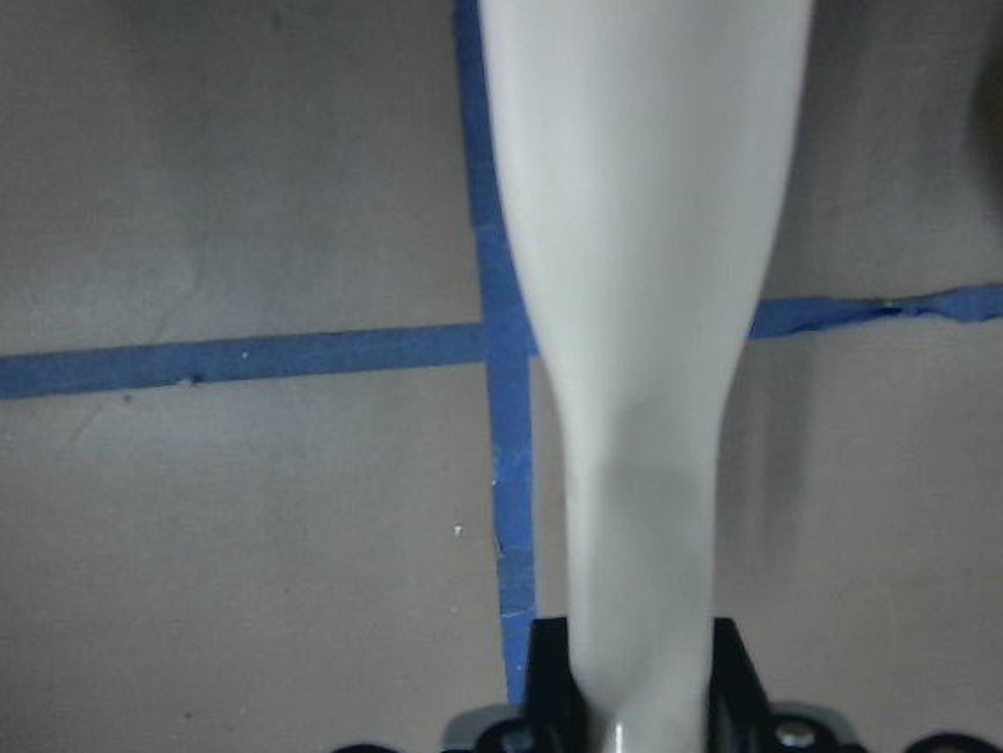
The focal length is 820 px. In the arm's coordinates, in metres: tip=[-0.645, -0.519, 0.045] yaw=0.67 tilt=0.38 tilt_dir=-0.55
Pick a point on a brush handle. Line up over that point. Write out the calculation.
Brush handle: pixel (644, 396)
Where the gripper would land: (631, 673)
Offset right in the picture ≈ 0.000 m
Offset up in the picture ≈ 0.063 m
Picture right, in the arm's axes = (cos(yaw), sin(yaw)) = (cos(0.67), sin(0.67)) = (0.784, 0.621)
Picture up, in the arm's axes = (-sin(yaw), cos(yaw)) = (-0.621, 0.784)
Move = offset right × picture right + offset up × picture up = 0.000 × (0.784, 0.621) + 0.063 × (-0.621, 0.784) = (-0.039, 0.049) m
New position = tip + move = (-0.645, -0.519) + (-0.039, 0.049) = (-0.684, -0.470) m
Length of the move = √((-0.039)² + 0.049²) = 0.063 m
Lined up before moving (within 0.02 m)? 0.063 ≥ 0.02, so no
